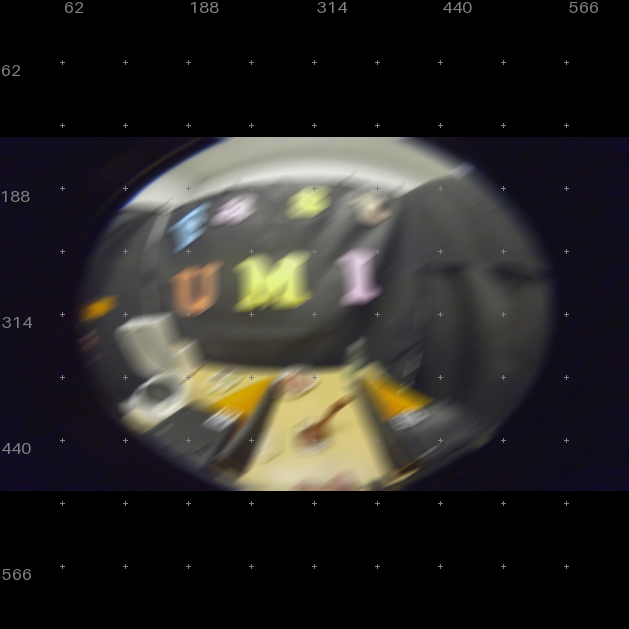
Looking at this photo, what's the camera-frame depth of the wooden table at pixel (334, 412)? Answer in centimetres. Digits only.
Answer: 31.2
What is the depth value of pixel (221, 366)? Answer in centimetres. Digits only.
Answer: 79.1
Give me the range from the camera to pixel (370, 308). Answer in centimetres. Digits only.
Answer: 84.1
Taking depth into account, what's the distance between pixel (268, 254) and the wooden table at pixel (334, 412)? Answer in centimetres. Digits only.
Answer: 84.8
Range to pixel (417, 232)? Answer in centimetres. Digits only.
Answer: 76.1
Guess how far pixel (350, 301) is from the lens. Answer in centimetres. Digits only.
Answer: 82.4
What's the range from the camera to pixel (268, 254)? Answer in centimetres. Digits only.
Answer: 77.1
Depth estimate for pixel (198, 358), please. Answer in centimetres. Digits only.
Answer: 75.5
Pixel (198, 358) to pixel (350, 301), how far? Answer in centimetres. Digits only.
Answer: 100.6
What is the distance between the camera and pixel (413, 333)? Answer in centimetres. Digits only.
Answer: 88.3
